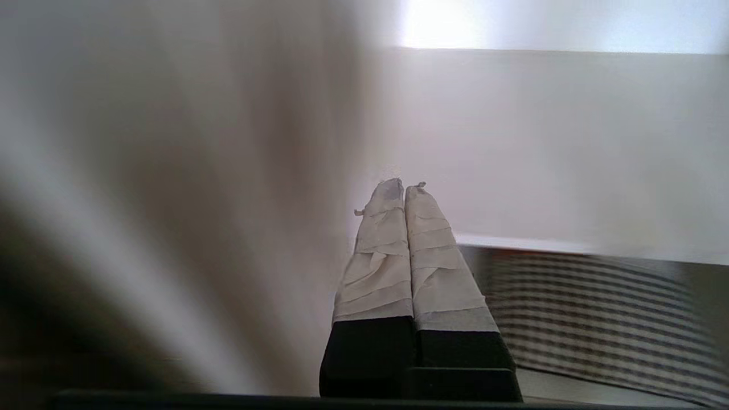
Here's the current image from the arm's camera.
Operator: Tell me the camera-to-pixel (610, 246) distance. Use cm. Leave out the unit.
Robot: 37.8
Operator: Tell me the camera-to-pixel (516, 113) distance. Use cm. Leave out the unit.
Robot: 54.8
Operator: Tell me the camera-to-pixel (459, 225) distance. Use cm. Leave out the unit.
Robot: 40.7
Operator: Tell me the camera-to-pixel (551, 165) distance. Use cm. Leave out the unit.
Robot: 46.7
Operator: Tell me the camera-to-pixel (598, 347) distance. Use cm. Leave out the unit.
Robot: 66.0
